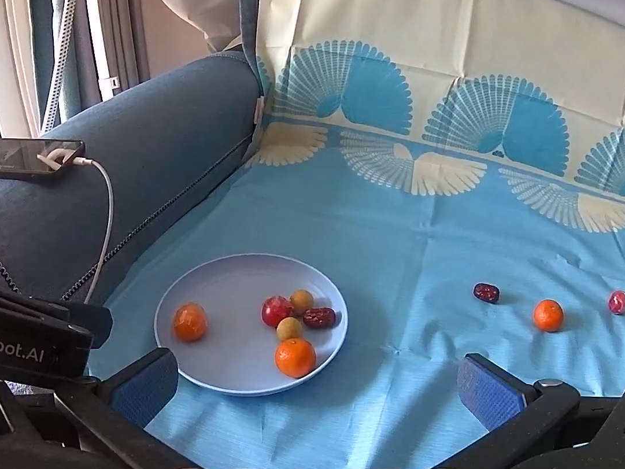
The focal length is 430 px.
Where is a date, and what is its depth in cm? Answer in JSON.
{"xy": [486, 293], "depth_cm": 48.8}
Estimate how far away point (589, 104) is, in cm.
64.1
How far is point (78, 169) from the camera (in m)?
0.43
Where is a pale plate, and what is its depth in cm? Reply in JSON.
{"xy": [218, 375], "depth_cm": 39.8}
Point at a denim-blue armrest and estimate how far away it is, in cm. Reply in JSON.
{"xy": [161, 143], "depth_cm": 56.2}
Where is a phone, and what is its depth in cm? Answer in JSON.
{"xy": [24, 157], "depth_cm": 41.1}
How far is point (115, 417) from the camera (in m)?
0.07
